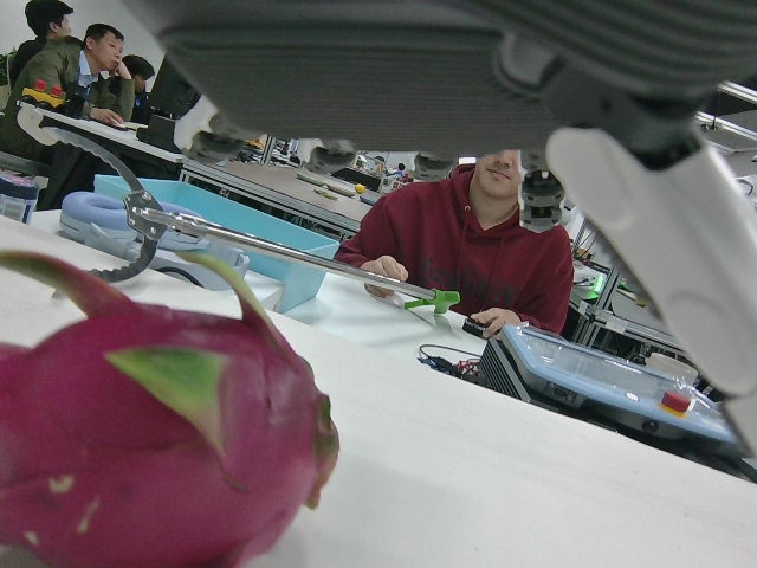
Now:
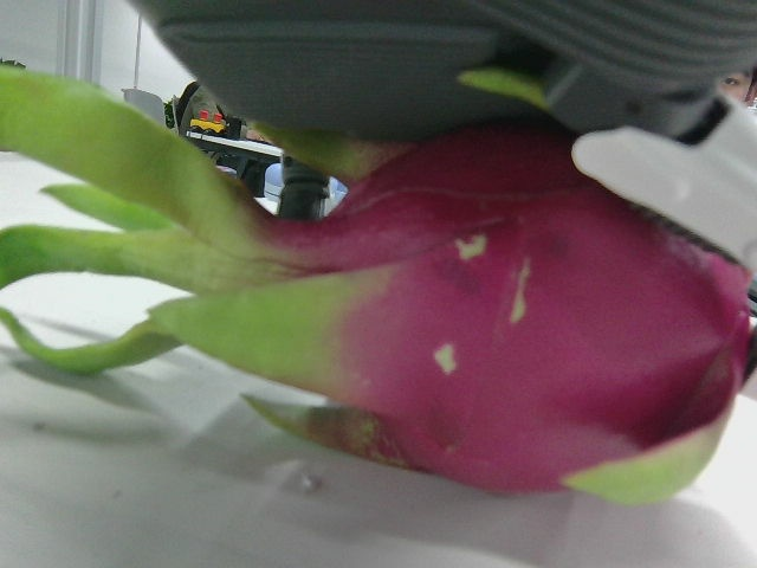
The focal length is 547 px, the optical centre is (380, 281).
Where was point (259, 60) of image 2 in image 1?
on the gripper
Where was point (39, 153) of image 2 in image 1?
out of view
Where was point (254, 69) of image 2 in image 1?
on the gripper
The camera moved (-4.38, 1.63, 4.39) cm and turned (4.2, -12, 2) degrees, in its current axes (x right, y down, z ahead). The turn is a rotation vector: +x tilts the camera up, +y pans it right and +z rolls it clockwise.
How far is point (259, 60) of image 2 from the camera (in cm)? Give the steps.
In image 1: it moves with the camera, so can't triangulate
Estimated depth ≈ 10.5 cm
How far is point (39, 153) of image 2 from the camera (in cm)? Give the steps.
In image 1: out of view, so can't triangulate
Estimated depth ≈ 17.5 cm
